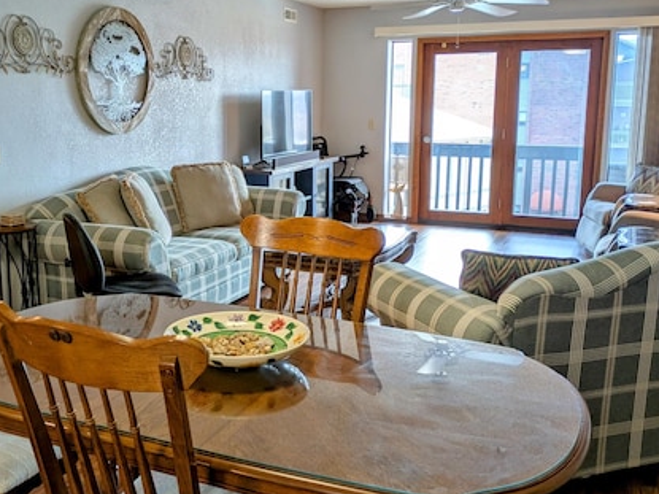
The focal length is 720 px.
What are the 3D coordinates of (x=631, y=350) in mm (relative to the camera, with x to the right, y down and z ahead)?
(996, 340, 2518)

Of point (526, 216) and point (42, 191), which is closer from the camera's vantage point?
point (42, 191)

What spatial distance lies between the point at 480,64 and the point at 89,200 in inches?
194

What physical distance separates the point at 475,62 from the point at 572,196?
67.0 inches

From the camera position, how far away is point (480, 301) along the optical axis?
2.39 m

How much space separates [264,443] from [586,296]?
1394mm

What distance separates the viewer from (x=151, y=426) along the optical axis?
1.41 meters

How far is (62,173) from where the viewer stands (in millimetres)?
4358

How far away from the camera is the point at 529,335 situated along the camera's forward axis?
2352 mm

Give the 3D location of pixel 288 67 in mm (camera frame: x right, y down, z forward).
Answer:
(-423, -1828, 7278)

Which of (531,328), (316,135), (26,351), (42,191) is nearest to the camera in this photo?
(26,351)

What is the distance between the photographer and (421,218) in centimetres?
820

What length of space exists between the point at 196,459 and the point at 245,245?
343 cm

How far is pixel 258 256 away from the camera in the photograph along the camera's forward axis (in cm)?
242

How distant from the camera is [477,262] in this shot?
8.50ft

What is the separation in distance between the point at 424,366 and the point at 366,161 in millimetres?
6576

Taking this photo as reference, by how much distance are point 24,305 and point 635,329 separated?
3.07m

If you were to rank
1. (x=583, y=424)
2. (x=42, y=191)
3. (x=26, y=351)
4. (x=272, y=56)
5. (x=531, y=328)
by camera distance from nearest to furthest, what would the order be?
(x=26, y=351) < (x=583, y=424) < (x=531, y=328) < (x=42, y=191) < (x=272, y=56)

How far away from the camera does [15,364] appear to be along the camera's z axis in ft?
4.10

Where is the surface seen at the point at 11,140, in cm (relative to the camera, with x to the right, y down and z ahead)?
(-181, -61, 396)

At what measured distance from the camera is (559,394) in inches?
62.6

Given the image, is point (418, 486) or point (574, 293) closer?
point (418, 486)

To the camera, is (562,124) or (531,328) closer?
(531,328)
